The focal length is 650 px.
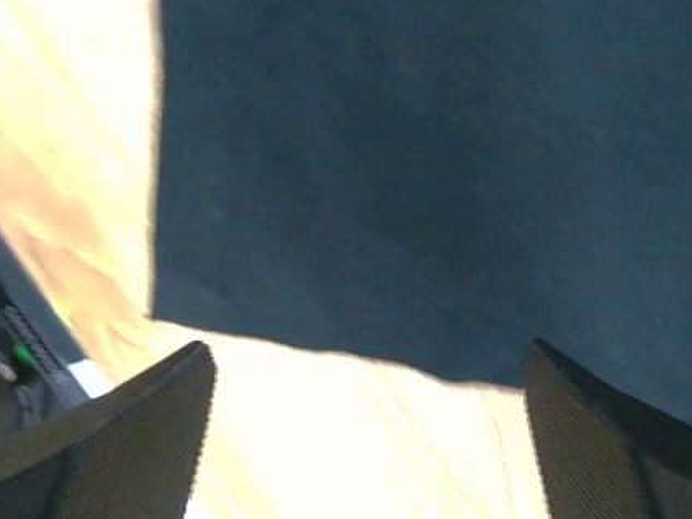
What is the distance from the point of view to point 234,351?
22.5 cm

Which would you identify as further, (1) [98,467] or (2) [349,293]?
(2) [349,293]

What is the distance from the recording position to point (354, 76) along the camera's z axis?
174 mm

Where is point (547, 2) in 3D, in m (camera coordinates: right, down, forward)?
(0.051, -0.065, 0.161)

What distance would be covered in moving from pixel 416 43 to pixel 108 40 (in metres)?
0.081

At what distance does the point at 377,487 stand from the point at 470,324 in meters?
0.087

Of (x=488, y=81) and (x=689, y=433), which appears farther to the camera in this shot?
(x=488, y=81)

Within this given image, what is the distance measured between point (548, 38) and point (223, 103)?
0.089 metres

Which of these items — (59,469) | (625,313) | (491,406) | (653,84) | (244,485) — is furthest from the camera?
(244,485)

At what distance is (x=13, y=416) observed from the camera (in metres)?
0.217

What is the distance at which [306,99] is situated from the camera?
7.01 inches

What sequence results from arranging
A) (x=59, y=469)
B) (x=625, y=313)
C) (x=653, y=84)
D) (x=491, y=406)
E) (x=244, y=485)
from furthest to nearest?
1. (x=244, y=485)
2. (x=491, y=406)
3. (x=625, y=313)
4. (x=653, y=84)
5. (x=59, y=469)

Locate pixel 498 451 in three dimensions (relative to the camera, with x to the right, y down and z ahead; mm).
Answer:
(58, 73, 243)

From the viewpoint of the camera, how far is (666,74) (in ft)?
0.550

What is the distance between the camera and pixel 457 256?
20.0cm

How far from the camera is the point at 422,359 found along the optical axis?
8.73 inches

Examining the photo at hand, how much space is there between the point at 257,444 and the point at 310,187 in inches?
4.33

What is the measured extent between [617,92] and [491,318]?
8.0 cm

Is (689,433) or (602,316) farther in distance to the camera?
(602,316)

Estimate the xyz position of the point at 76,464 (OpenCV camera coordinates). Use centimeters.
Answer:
(-3.6, 2.7, 8.8)

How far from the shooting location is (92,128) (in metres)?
0.187

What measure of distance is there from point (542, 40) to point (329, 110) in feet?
0.195

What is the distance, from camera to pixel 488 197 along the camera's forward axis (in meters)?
0.189
